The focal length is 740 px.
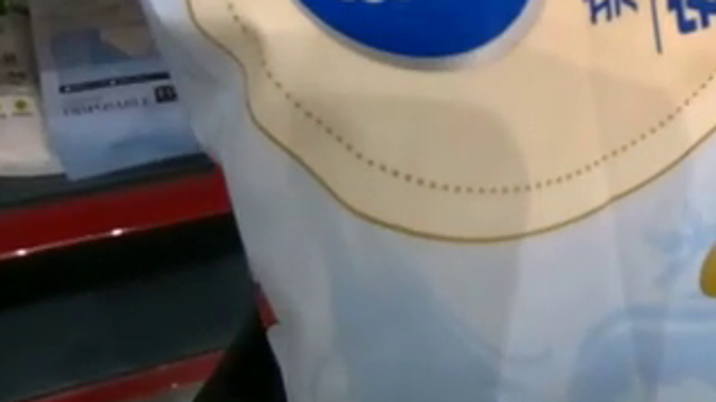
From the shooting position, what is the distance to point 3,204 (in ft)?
2.059

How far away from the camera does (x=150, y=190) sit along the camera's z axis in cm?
64.0

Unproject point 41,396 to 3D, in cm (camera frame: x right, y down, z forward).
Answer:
(-36.8, 23.3, 95.4)

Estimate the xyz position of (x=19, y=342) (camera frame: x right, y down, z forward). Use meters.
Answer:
(-0.400, 0.171, 0.973)

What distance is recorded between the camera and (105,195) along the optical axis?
0.636m

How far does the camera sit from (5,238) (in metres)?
0.639

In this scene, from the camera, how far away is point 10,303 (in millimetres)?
988

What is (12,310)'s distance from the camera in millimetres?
986

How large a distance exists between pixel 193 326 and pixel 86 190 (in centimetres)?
39.6

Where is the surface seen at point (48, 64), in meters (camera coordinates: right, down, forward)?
(-0.239, -0.107, 0.635)

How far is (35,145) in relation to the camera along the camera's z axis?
0.634m

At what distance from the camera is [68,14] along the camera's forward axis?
0.658m

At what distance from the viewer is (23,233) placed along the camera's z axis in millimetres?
640
